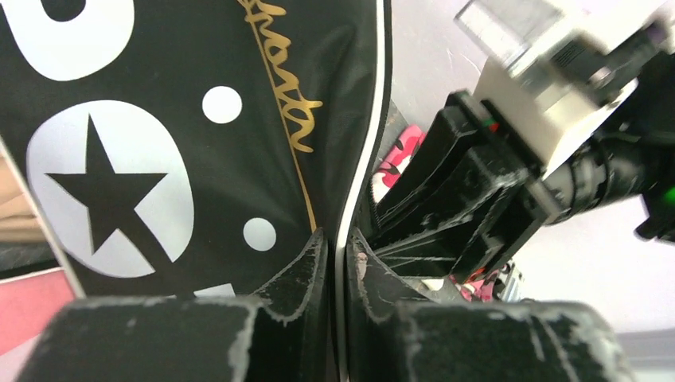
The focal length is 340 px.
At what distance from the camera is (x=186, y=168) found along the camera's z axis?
194 mm

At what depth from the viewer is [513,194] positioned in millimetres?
157

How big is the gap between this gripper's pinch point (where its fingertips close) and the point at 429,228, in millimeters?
53

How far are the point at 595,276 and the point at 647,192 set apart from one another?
2.069ft

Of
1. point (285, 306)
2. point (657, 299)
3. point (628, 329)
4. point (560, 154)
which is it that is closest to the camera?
point (285, 306)

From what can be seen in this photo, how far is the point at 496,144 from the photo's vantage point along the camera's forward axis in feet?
0.51

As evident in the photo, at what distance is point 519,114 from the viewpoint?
0.15 metres

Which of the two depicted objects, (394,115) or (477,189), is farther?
(394,115)

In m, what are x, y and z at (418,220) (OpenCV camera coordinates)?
(0.040, 0.015, 0.181)

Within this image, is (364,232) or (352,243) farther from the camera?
(364,232)

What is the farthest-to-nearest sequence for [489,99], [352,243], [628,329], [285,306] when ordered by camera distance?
[628,329] > [489,99] > [352,243] > [285,306]

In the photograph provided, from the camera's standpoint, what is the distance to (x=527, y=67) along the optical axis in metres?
0.12

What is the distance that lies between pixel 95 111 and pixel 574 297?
35.55 inches

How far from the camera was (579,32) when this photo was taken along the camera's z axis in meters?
0.11

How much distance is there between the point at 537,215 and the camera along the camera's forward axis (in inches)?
6.02

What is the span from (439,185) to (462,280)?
0.07 metres

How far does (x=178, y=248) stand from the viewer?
20.0cm

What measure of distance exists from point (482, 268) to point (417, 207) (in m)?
0.06

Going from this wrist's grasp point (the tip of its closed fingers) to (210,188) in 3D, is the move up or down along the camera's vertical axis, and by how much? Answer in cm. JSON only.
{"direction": "up", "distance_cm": 2.1}

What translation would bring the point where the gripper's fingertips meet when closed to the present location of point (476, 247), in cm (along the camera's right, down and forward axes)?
(7.5, 1.2, 3.8)

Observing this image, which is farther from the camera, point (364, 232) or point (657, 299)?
point (657, 299)

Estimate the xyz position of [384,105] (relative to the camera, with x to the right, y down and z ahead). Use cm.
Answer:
(1.5, -3.2, 12.8)

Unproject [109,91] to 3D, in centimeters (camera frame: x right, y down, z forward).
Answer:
(-12.9, -5.6, 18.9)

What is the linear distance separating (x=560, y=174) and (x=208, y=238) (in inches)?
7.70

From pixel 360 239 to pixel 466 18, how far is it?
93 mm

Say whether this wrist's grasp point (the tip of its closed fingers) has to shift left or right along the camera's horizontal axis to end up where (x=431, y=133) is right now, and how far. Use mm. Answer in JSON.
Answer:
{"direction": "right", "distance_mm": 47}

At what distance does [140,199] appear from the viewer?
19.6 centimetres
